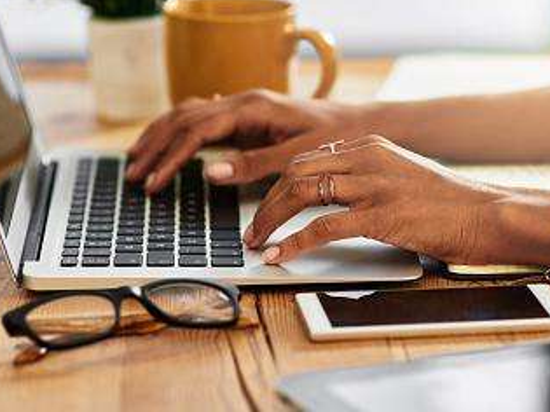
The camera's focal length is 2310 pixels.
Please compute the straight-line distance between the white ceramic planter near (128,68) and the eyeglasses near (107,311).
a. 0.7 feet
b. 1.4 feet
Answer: b
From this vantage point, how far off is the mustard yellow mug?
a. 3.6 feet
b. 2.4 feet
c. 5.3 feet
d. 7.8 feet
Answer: c
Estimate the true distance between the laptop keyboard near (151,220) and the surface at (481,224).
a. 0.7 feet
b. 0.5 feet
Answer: a
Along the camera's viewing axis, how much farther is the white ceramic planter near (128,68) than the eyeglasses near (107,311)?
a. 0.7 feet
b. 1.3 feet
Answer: b
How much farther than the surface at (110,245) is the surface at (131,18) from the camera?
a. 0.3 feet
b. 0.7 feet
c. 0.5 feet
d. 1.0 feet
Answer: d
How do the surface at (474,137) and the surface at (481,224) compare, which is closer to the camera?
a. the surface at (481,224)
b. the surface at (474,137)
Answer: a
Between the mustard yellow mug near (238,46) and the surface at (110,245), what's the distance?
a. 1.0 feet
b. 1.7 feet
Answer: a
